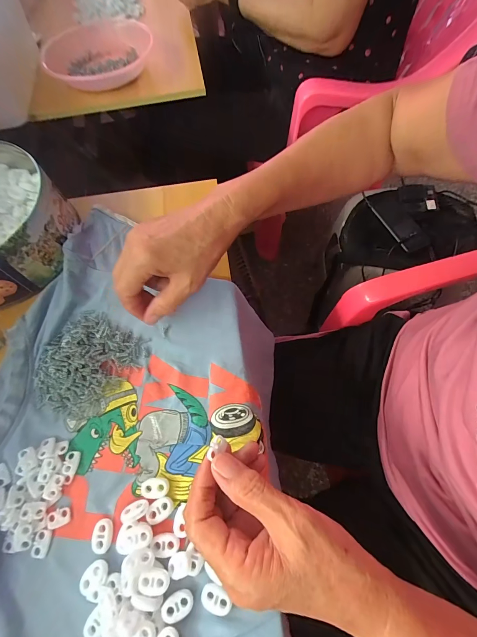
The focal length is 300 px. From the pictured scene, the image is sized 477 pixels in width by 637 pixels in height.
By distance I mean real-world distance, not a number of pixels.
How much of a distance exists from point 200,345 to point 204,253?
97mm

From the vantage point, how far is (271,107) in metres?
0.703

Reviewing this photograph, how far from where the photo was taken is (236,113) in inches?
28.85

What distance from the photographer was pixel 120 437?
27.3 centimetres

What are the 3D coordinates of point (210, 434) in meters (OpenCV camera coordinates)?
(-0.025, 0.104, 0.270)

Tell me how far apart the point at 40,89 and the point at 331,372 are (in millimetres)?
683

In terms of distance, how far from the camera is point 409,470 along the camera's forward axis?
12.30 inches

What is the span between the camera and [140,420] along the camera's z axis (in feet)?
0.915

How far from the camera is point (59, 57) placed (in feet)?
1.789

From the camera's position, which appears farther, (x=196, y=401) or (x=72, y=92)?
(x=72, y=92)

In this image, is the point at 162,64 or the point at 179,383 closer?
the point at 179,383

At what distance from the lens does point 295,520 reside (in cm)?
18.0

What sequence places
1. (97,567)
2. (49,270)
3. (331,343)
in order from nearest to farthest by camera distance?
(97,567) → (49,270) → (331,343)

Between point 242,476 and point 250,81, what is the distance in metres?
0.827

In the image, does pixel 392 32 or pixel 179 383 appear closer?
pixel 179 383

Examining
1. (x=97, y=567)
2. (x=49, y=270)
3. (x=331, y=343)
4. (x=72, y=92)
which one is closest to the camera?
(x=97, y=567)

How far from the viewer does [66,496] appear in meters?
0.253

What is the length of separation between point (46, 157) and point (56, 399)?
658mm

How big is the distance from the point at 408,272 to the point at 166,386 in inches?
12.75

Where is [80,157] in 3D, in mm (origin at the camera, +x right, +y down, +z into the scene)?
(-386, -392, 734)

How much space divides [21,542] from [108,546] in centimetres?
7.0

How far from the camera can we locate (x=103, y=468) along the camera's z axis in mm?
262

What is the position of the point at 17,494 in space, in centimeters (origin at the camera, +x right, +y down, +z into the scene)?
(-18.5, 14.7, 25.1)
